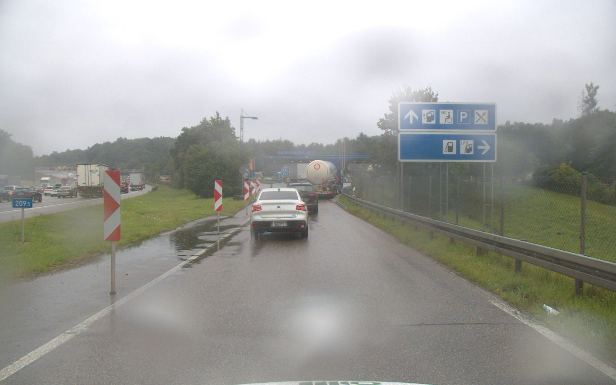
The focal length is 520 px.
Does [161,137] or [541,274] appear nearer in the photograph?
[161,137]

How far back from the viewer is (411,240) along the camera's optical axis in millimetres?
14988

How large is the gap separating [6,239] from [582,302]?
14262 mm

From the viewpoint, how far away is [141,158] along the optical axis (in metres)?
7.70

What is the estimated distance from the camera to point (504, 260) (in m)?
10.3

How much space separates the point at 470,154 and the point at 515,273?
1528 cm

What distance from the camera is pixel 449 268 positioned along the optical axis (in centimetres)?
1003

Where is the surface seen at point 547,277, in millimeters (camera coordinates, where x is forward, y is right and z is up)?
(8442, 3822, -1361)

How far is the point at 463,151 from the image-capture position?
23.6 meters

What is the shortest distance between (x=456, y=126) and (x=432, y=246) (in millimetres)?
11755

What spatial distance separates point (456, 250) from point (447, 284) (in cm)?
392

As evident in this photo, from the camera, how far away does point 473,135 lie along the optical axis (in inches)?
927

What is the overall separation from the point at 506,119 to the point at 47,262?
19.7 m

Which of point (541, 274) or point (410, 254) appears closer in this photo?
point (541, 274)

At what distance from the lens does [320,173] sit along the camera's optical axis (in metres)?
45.3

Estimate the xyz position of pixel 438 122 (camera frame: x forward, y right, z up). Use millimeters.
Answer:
(23525, 5713, 2883)

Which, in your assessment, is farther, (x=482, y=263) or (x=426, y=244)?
(x=426, y=244)

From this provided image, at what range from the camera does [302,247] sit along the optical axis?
48.6ft

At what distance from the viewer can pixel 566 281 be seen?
8.08 meters

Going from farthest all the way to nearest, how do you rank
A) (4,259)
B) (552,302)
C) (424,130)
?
(424,130) → (4,259) → (552,302)

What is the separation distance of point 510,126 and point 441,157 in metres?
3.28

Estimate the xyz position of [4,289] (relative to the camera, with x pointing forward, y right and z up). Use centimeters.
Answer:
(814, -484, -150)

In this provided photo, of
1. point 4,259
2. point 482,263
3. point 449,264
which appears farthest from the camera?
point 4,259
